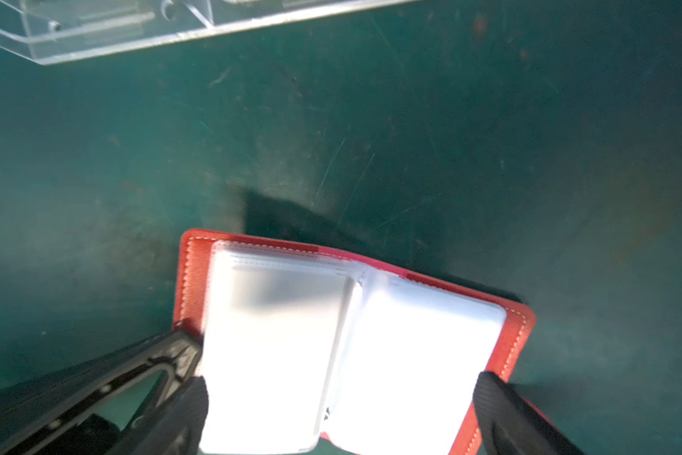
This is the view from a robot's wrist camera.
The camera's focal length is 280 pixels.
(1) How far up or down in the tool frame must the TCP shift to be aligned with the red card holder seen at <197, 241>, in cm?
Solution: up by 2.2 centimetres
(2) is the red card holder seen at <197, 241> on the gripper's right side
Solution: nope
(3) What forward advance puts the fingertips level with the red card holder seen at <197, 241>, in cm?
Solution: 6.7 centimetres
